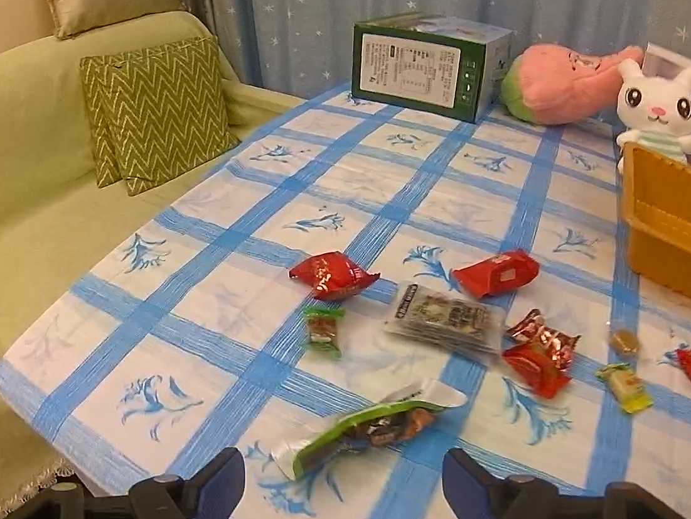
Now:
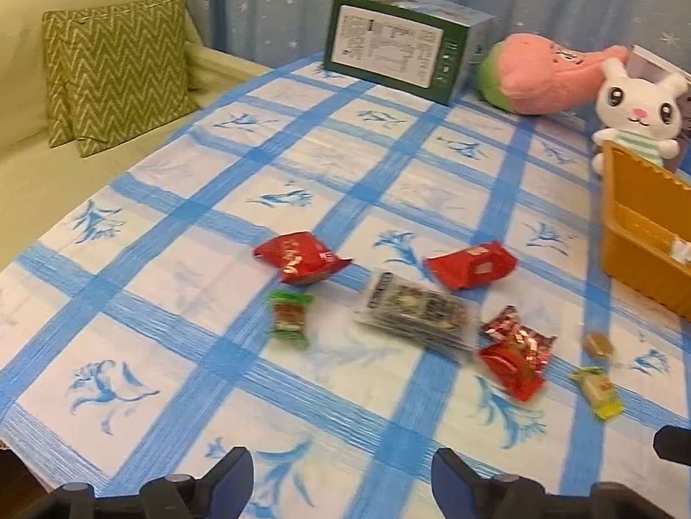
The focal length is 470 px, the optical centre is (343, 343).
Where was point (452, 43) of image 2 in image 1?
[471, 62]
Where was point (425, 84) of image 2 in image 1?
[450, 104]
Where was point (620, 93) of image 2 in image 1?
[638, 94]
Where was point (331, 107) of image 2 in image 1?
[361, 133]
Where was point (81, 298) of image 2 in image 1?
[131, 322]
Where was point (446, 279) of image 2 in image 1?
[472, 288]
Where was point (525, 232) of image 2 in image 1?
[552, 239]
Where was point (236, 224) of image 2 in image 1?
[273, 249]
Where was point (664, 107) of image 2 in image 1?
[681, 102]
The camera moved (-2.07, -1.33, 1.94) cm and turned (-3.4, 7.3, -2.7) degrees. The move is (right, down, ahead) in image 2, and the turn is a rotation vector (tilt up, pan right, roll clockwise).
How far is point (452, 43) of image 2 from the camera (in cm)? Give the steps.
In image 1: (471, 62)
Lens distortion: too large to triangulate
Depth by eye ≈ 53.1 cm
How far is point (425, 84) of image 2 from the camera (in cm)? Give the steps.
In image 1: (450, 104)
Lens distortion: too large to triangulate
Depth by eye ≈ 58.9 cm
